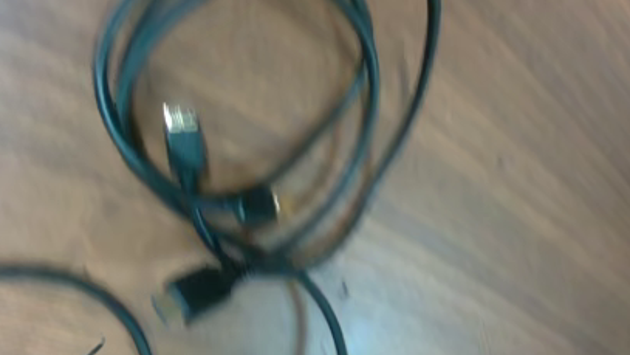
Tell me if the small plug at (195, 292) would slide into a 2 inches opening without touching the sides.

Yes.

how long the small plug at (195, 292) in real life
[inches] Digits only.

1.5

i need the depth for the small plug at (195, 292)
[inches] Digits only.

9.7

